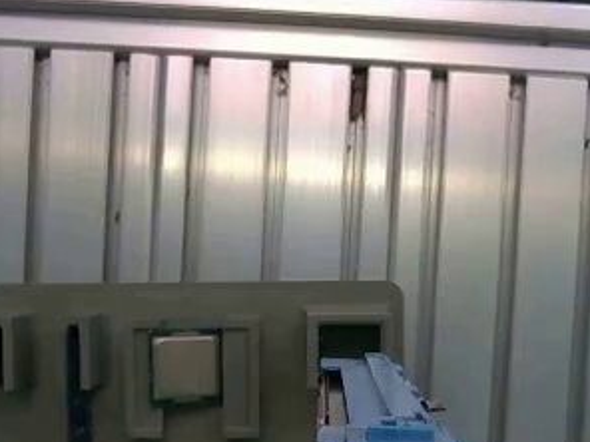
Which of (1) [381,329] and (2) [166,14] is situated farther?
(2) [166,14]

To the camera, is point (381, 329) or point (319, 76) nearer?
point (381, 329)

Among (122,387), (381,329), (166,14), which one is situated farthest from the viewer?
(166,14)

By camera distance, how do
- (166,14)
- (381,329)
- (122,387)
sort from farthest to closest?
(166,14)
(122,387)
(381,329)

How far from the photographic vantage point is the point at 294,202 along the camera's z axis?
40.2cm

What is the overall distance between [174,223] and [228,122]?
5.8 centimetres

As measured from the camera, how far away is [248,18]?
0.41 meters

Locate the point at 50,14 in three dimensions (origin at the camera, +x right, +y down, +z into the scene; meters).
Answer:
(-0.123, -0.104, 0.416)

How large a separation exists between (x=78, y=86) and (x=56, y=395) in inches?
6.10

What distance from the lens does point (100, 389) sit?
39.0 cm

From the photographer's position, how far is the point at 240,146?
15.96 inches

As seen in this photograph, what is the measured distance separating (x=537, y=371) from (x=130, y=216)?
22.1cm

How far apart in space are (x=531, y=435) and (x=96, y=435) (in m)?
0.22

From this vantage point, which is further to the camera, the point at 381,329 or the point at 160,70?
the point at 160,70

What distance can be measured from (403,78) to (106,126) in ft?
0.50

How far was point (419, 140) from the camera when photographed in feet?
1.32

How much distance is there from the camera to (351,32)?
1.348ft

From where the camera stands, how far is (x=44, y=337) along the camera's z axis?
0.39 m

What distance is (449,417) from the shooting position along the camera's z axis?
0.39m

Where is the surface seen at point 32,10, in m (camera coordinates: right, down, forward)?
(-0.133, -0.106, 0.419)

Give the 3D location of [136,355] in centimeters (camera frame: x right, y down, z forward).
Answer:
(-7.6, 6.5, 38.3)

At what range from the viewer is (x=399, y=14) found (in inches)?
15.92

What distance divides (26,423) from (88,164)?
133 mm
